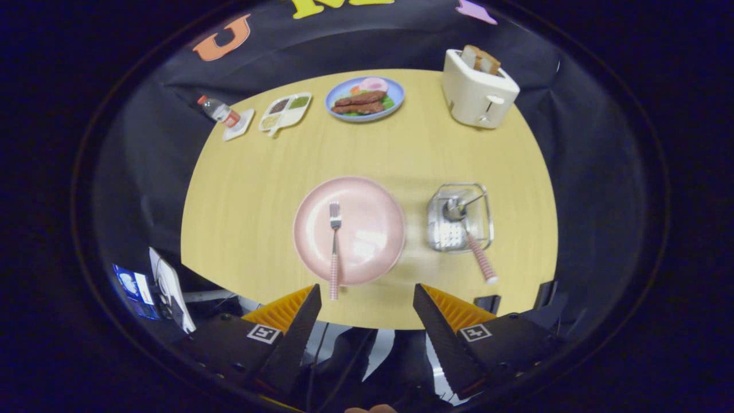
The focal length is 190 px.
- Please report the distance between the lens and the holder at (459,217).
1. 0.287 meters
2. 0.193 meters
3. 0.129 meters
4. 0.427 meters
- 1
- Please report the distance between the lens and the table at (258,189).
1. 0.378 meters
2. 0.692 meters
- 1
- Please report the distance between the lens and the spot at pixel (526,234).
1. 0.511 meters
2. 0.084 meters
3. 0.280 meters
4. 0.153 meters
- 3
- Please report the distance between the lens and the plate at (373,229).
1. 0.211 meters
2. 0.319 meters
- 2
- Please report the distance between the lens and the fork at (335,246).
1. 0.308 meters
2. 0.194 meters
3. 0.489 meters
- 1
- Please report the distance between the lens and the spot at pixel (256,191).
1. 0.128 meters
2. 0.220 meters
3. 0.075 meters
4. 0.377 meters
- 4
